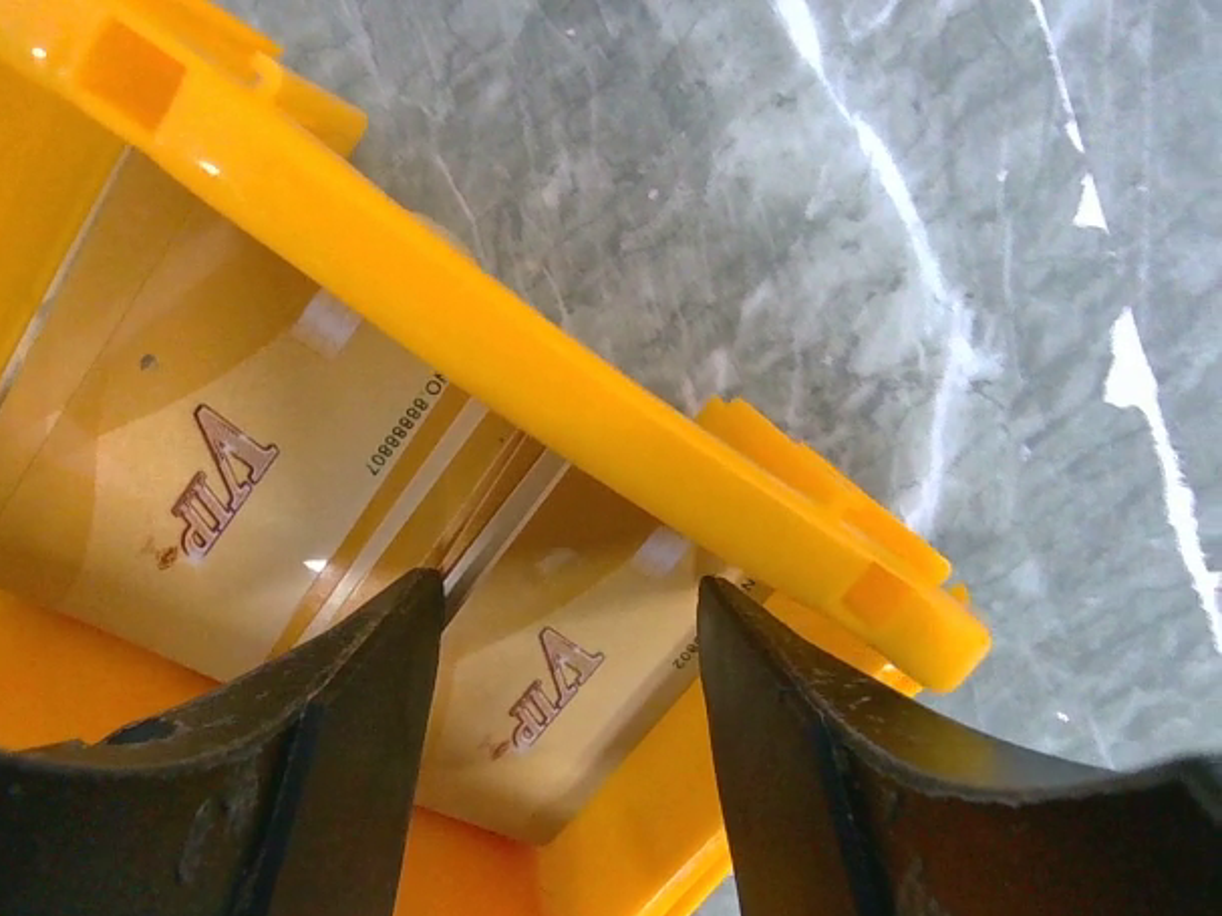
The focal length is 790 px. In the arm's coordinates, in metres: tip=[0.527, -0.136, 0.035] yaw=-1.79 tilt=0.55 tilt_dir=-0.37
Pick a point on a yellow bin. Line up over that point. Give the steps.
Yellow bin: pixel (69, 59)
Going straight down, the gripper lands at: (579, 571)
Error right in the image ≈ -0.051 m
Error up in the image ≈ 0.080 m
Image right, in the arm's axes = (cos(yaw), sin(yaw)) = (cos(-1.79), sin(-1.79)) = (-0.217, -0.976)
Image up, in the arm's axes = (-sin(yaw), cos(yaw)) = (0.976, -0.217)
Move = error right × image right + error up × image up = -0.051 × (-0.217, -0.976) + 0.080 × (0.976, -0.217) = (0.089, 0.032) m
Target = tip + move = (0.527, -0.136) + (0.089, 0.032) = (0.616, -0.104) m
Distance to move = √(0.089² + 0.032²) = 0.095 m
Lined up to begin with (within 0.02 m)? 0.095 ≥ 0.02, so no
